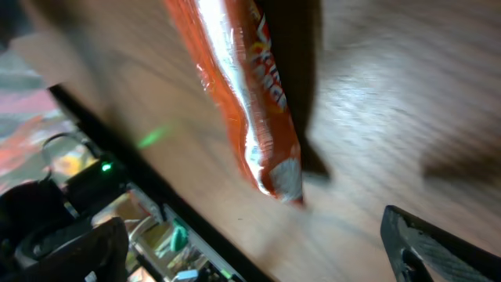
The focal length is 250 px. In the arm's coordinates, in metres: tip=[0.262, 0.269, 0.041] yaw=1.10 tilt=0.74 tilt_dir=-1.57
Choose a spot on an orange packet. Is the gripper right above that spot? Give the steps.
Orange packet: pixel (243, 86)
Going straight down, the gripper lands at: (318, 152)
Gap right in the image ≈ -0.029 m
Gap up in the image ≈ 0.037 m
Image right, in the arm's axes = (cos(yaw), sin(yaw)) = (cos(1.10), sin(1.10)) = (0.454, 0.891)
Image up, in the arm's axes = (-sin(yaw), cos(yaw)) = (-0.891, 0.454)
Move = gap right · image right + gap up · image up = -0.029 · (0.454, 0.891) + 0.037 · (-0.891, 0.454) = (-0.046, -0.009) m
New position = tip + move = (0.262, 0.269) + (-0.046, -0.009) = (0.216, 0.260) m
Length of the move = √((-0.046)² + (-0.009)²) = 0.047 m
Lined up (within 0.02 m)? 0.047 ≥ 0.02, so no
